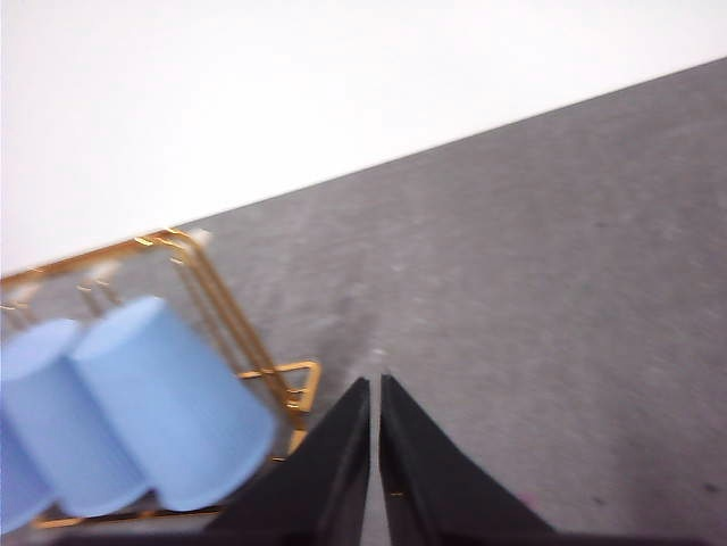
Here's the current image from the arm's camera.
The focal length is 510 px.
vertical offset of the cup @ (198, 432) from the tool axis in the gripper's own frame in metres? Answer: 0.119 down
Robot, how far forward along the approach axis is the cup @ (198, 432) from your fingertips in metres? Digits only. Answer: 0.135
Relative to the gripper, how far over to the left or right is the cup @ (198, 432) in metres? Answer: 0.100 left
